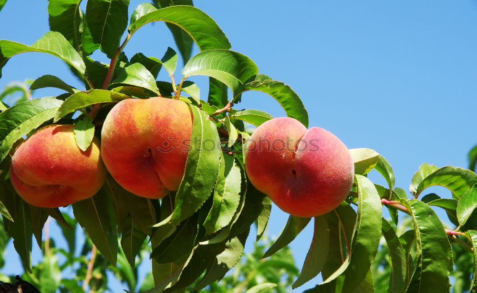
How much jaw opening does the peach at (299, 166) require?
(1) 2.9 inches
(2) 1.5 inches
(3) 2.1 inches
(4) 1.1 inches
(1) 2.9 inches
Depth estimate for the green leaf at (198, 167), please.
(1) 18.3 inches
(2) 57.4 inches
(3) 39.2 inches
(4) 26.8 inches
(1) 18.3 inches
